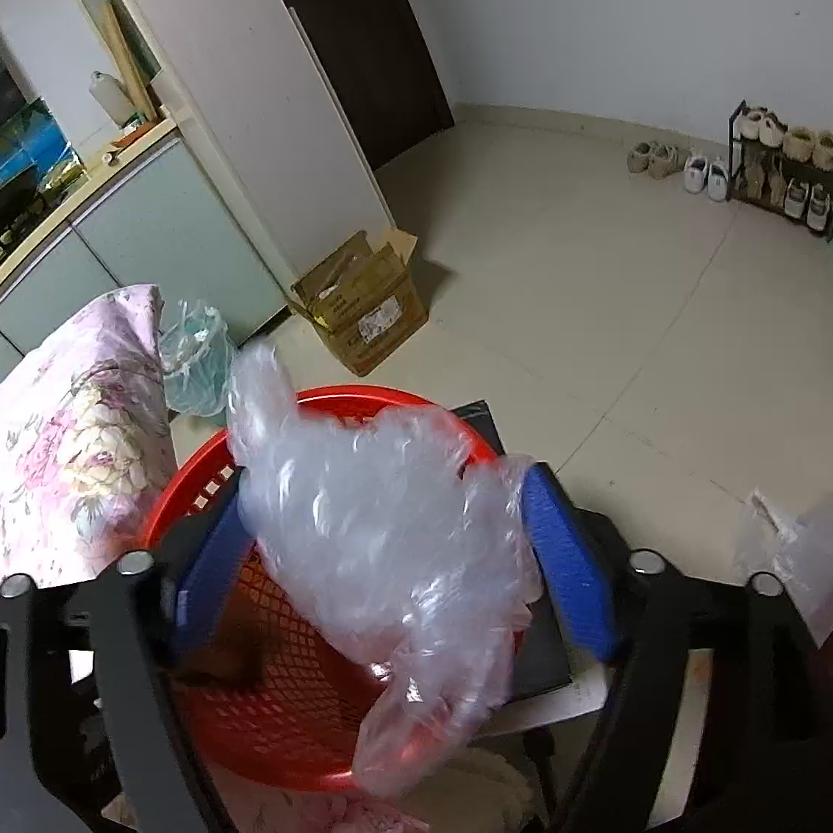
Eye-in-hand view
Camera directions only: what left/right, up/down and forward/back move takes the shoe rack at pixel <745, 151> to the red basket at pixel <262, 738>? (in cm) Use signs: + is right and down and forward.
-116.9, 84.7, -81.5

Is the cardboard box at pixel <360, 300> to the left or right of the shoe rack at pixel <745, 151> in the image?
left

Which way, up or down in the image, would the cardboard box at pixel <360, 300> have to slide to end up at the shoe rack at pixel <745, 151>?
up

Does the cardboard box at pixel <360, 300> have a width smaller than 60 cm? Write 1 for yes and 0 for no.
1

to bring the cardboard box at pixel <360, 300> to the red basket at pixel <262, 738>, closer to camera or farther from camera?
closer

